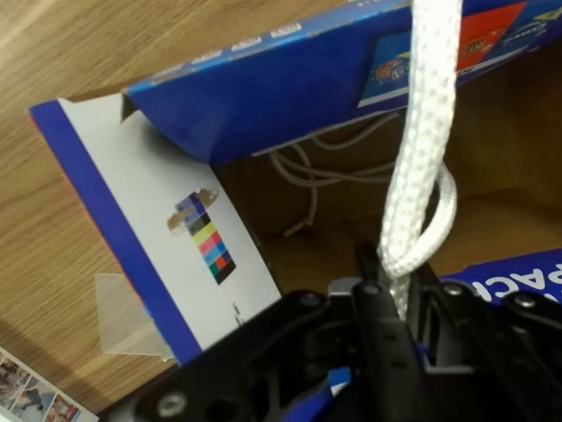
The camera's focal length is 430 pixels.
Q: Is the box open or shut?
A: Open
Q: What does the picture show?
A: A black gripper holds a white braided cord above an open blue and white cardboard box on a wooden surface.
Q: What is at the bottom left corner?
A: It's the corner of a white sheet or card printed with small colour pictures.
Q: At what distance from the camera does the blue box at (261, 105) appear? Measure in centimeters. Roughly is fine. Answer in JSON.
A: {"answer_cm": 16}
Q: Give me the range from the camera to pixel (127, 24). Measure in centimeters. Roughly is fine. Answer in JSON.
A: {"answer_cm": 35}
